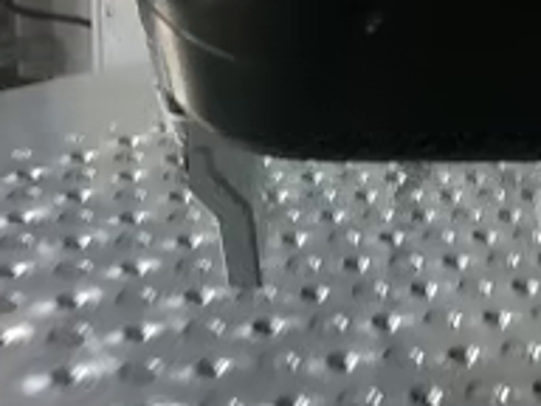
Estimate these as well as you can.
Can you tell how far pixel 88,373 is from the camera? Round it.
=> 17 centimetres
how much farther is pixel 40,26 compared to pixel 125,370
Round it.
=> 194 centimetres
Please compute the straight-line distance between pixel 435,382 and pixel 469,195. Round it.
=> 10 centimetres
